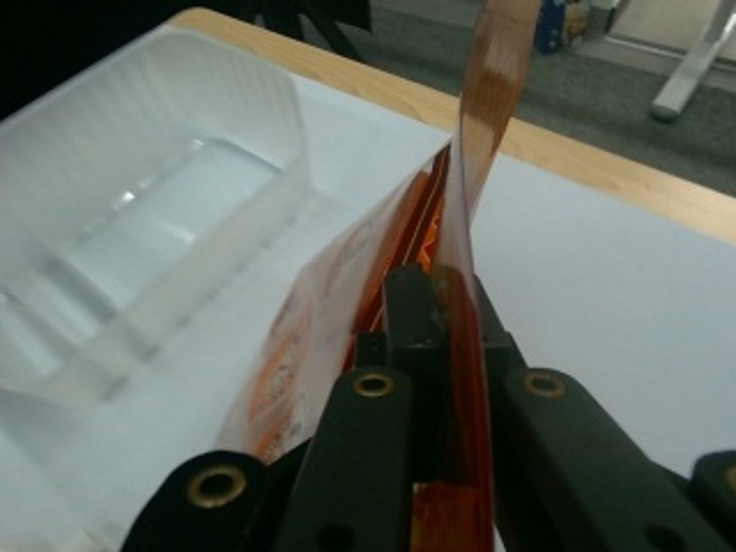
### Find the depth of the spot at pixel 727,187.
about 111.5 cm

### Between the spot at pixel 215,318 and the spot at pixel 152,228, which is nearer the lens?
the spot at pixel 215,318

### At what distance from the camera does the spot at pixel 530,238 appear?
about 32.5 cm

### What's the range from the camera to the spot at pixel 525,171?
about 35.7 cm

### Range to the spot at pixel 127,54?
about 34.8 cm

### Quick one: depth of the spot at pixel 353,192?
about 36.7 cm

